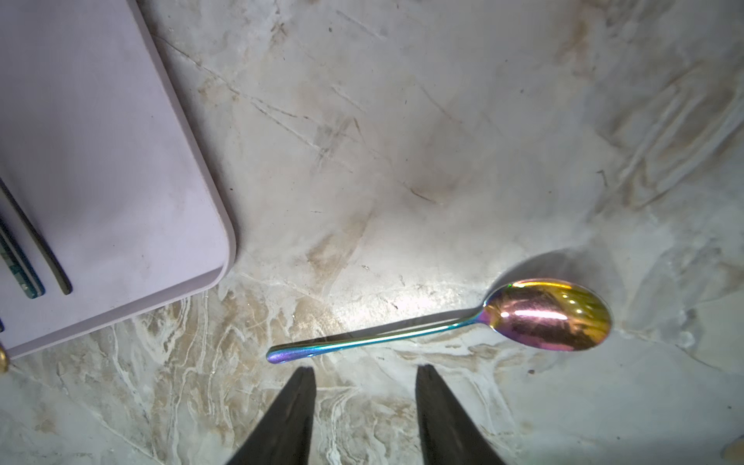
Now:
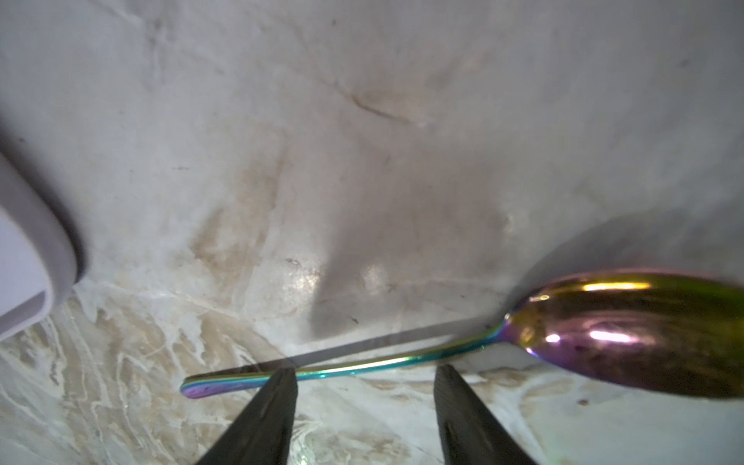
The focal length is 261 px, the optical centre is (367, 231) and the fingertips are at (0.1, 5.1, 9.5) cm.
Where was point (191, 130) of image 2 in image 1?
[327, 194]
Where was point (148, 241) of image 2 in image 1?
[281, 249]
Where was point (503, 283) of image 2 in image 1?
[481, 287]
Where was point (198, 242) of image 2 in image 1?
[312, 252]
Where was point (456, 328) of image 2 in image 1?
[455, 314]
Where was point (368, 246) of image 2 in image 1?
[409, 261]
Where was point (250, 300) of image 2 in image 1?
[334, 290]
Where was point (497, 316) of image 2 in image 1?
[478, 307]
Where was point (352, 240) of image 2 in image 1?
[401, 257]
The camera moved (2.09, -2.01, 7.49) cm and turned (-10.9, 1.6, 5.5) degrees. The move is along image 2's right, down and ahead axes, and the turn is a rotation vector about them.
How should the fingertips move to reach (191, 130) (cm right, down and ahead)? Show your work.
Same point in image 1: (327, 194)
Lens distortion: small
Corrected for the turn = (327, 194) rotated by (10.9, -1.6, -5.5) degrees = (311, 146)
Disparity in x = 311 - 191 = 120 px
Pixels from centre = 311 - 367 = -56 px
Depth = (focal length · move right - pixels from centre · move ahead) / disparity = (261 · 2.09 - (-56) · 7.49) / 120 = (545.49 - (-419.44)) / 120 = 964.93 / 120 = 8.0 cm
Right of the camera ≈ -5.4 cm
Down from the camera ≈ -2.9 cm
Offset = (right, down, depth) - fingertips = (-5.4, -2.9, 8.0) - (0.1, 5.1, 9.5) = (-5.5, -8.0, -1.5) cm
Between the fingers? no
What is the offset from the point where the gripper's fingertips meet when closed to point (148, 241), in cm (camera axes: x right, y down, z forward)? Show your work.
Same point in image 1: (281, 249)
Lens distortion: small
Corrected for the turn = (281, 249) rotated by (10.9, -1.6, -5.5) degrees = (272, 208)
Disparity in x = 272 - 148 = 124 px
Pixels from centre = 272 - 367 = -95 px
Depth = (focal length · move right - pixels from centre · move ahead) / disparity = (261 · 2.09 - (-95) · 7.49) / 124 = (545.49 - (-711.55)) / 124 = 1257.04 / 124 = 10.1 cm
Right of the camera = (x - centre x) · depth / focal length = (148 - 367) · 10.1 / 261 = -8.5 cm
Down from the camera = (y - centre y) · depth / focal length = (241 - 231) · 10.1 / 261 = 0.4 cm
Offset = (right, down, depth) - fingertips = (-8.5, 0.4, 10.1) - (0.1, 5.1, 9.5) = (-8.6, -4.7, 0.6) cm
Between the fingers? no
